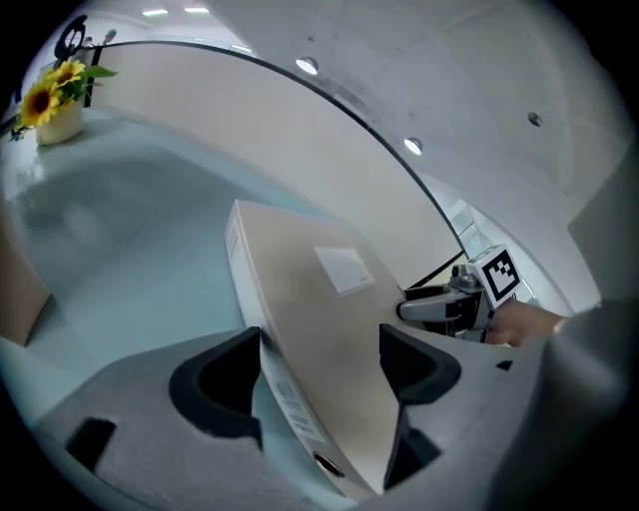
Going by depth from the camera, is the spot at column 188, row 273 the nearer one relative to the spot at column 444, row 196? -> yes
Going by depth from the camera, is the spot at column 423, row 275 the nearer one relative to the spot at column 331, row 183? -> no
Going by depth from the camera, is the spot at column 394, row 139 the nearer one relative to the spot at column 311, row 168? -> no
